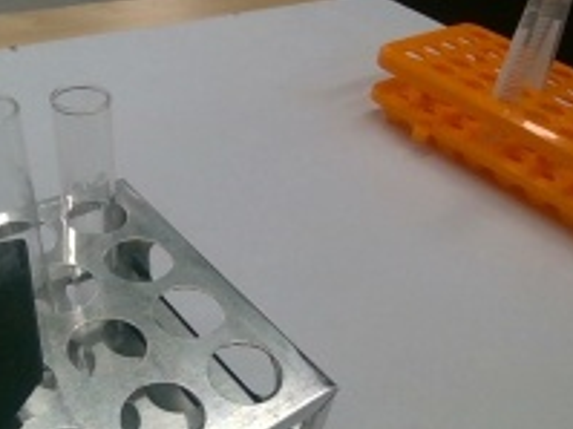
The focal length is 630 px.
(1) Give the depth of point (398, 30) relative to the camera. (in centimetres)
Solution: Approximately 59.2 centimetres.
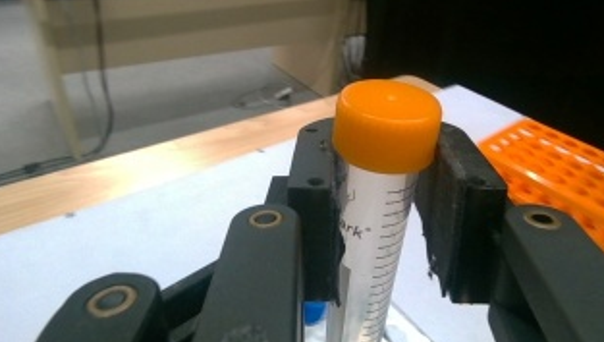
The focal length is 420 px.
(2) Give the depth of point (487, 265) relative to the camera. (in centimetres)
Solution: Approximately 8.0 centimetres.
